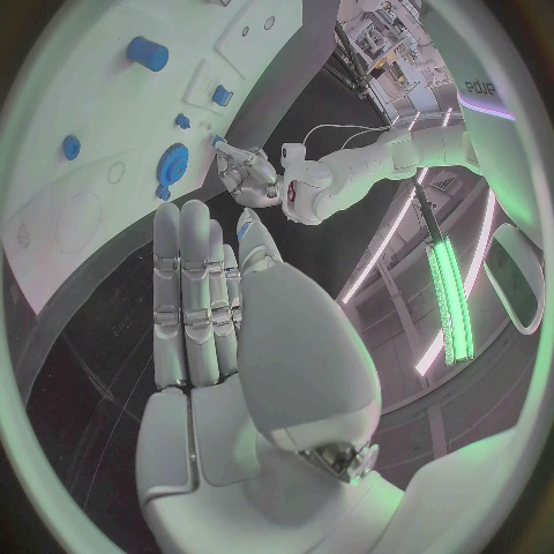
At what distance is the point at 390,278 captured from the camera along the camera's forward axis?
2.254 meters

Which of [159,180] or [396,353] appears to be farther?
[396,353]

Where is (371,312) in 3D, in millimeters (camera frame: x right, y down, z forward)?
(1940, 557, 2647)

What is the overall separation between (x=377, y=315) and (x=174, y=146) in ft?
10.778

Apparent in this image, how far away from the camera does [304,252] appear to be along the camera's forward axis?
1284mm

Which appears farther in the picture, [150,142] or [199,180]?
[199,180]

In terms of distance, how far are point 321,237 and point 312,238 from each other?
0.081 metres

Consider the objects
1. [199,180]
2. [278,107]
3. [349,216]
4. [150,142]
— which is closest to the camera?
[150,142]

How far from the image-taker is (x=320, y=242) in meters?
1.263

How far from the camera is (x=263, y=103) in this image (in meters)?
0.328

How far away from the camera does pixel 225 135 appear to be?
0.992 feet

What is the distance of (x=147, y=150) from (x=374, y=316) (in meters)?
3.325

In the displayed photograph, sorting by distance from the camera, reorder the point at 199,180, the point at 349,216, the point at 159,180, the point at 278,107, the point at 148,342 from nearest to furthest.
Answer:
the point at 159,180, the point at 199,180, the point at 278,107, the point at 148,342, the point at 349,216

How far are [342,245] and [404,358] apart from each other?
2173 millimetres

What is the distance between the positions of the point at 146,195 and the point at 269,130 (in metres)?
0.571

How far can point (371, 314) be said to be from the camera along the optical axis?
2637mm

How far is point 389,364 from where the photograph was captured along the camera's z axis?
2.071m

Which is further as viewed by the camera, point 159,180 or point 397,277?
point 397,277

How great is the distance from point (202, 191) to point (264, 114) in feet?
0.913

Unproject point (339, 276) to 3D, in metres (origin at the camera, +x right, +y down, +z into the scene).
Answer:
(0.626, -0.001, 1.346)

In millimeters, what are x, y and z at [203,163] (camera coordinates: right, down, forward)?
(-157, -211, 307)

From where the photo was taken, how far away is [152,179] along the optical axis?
0.185 m

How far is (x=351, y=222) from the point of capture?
1.220m
